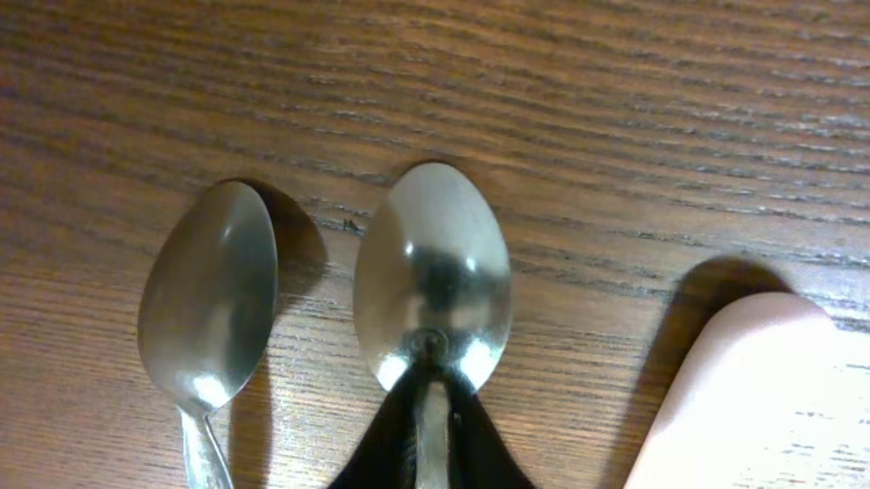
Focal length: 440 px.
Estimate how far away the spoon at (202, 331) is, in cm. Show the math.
Actual span ≈ 2.5 cm
Endpoints: (139, 316), (264, 347)
Span in the image = √((264 - 139)² + (347 - 316)²) = 129 px
Distance = focal length × actual span / span in the image = 440 × 2.5 / 129 = 8.5 cm
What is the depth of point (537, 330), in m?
0.088
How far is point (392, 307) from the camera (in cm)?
8.2
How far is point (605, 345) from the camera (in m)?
0.087
